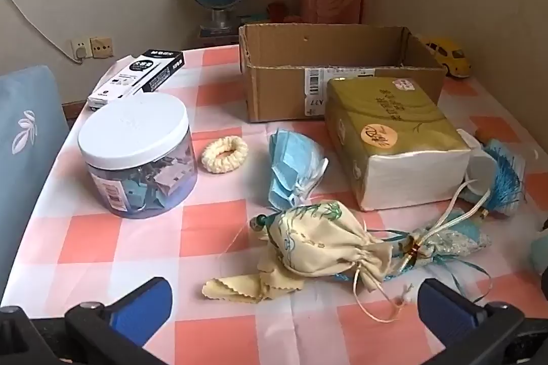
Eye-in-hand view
(1) From the camera's view, which side of the white-lidded jar faces away from the cream drawstring pouch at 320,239, right or left, so a sideways reach there won't hit the cream drawstring pouch?
Solution: left
(2) Slicing the image top to bottom at a point between the cream drawstring pouch and the white-lidded jar, would the white-lidded jar be in the right or left half?
Solution: left
(3) Would a negative result for the width of the cream scrunchie minus the width of the white-lidded jar indicate a calculation mistake?
Solution: no
(4) From which side should air be blown at the pink-and-white checked cloth at 78,253 to move it toward the photo's middle, right or left?
Solution: left
